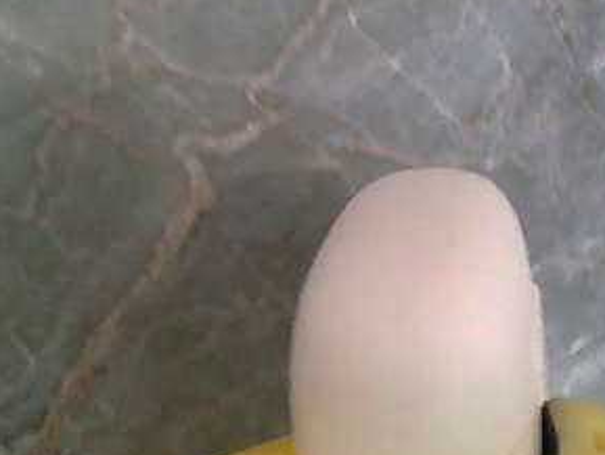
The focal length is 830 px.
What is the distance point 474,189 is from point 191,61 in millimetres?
47

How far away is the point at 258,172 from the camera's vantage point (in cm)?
11.2

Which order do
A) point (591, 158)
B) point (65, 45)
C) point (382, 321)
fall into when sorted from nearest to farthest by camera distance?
point (382, 321), point (65, 45), point (591, 158)

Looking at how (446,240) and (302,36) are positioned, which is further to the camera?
(302,36)

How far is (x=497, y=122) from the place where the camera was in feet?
0.402

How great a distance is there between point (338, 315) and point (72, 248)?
1.92 inches

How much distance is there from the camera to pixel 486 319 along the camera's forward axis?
67 mm

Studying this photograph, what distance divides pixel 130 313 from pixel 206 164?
21 millimetres

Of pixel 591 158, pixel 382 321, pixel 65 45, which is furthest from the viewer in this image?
pixel 591 158

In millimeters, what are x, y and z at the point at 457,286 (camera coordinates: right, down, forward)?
(13, 5, 67)

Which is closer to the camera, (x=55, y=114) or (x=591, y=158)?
(x=55, y=114)

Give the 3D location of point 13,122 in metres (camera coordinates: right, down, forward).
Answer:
(-0.034, -0.013, 0.103)

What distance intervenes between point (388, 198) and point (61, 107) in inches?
1.90

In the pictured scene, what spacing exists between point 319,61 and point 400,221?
0.047m

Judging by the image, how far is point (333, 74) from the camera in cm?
11.5

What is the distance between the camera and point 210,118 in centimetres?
11.0

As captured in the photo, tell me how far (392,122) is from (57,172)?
45 millimetres

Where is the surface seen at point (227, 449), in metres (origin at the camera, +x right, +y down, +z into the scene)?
(-0.009, 0.029, 0.114)

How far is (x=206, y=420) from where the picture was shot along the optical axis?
0.113 meters

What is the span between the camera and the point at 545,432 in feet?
0.267

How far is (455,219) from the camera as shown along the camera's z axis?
7.3 centimetres

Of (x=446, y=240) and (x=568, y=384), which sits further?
(x=568, y=384)

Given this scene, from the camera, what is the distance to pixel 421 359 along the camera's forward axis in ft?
0.211
